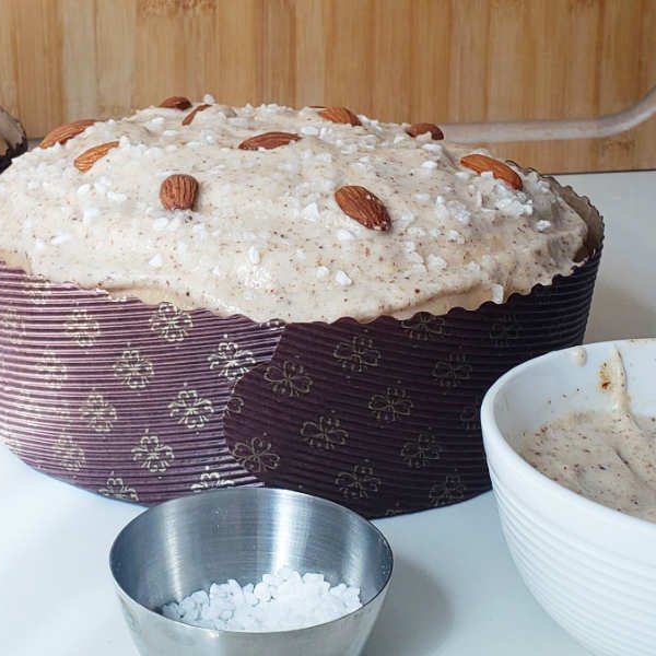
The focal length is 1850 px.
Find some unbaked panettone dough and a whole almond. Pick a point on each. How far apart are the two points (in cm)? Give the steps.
Unbaked panettone dough: pixel (278, 217), depth ~ 59.7 cm
Whole almond: pixel (492, 167), depth ~ 64.0 cm
Difference in the image plane ~ 7.8 cm
Depth difference = 64.0 - 59.7 = 4.3 cm
Total distance = sqrt(difference in the image plane**2 + depth difference**2) = sqrt(7.8**2 + 4.3**2) = 8.9 cm
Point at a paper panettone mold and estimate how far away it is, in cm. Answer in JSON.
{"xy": [246, 384], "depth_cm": 57.5}
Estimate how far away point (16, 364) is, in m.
0.62
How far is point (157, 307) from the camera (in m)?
0.58
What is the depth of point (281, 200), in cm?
60.1
